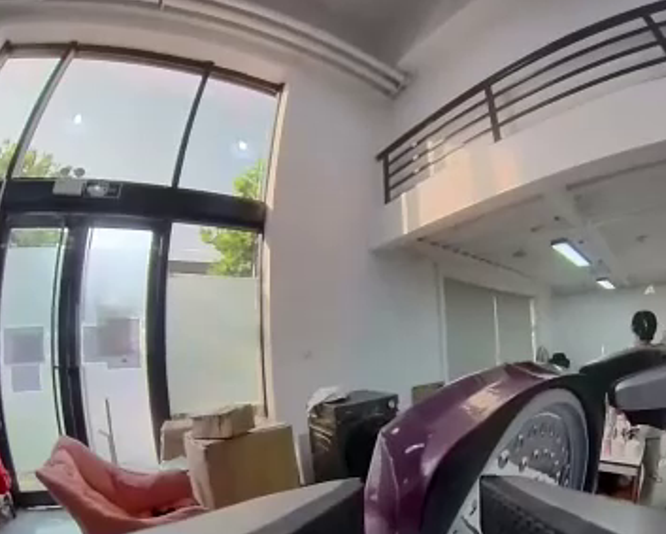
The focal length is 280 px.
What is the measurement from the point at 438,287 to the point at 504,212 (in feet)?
4.796

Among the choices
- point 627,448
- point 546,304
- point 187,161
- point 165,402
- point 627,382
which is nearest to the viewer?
point 627,382

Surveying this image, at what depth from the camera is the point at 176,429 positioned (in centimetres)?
192.8

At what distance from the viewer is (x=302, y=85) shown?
3463mm

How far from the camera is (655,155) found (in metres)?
1.087

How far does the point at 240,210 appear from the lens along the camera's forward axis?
3.021m

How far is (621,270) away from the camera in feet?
11.239

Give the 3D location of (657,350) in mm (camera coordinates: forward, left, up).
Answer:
(155, -311, -62)

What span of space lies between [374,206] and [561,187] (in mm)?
2069

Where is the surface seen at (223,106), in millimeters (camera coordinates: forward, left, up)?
(3257, 1283, 1823)

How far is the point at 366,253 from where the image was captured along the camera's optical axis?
3.307 metres

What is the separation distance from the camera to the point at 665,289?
292.9 cm

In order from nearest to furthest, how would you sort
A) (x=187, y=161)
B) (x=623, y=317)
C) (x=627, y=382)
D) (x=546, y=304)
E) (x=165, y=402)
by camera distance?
(x=627, y=382) < (x=165, y=402) < (x=187, y=161) < (x=623, y=317) < (x=546, y=304)

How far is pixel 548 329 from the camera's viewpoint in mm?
4645

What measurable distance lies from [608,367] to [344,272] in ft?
9.645

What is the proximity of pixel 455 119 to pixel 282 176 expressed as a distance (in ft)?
5.903

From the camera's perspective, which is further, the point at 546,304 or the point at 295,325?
the point at 546,304

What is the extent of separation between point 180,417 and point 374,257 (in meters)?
2.558

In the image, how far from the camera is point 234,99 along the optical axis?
334.0cm

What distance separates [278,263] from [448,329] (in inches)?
97.51

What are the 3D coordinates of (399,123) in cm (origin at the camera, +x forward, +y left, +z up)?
(372.4, -77.9, 193.8)

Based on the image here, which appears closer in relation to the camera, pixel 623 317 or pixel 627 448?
pixel 627 448

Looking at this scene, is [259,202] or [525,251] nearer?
[259,202]
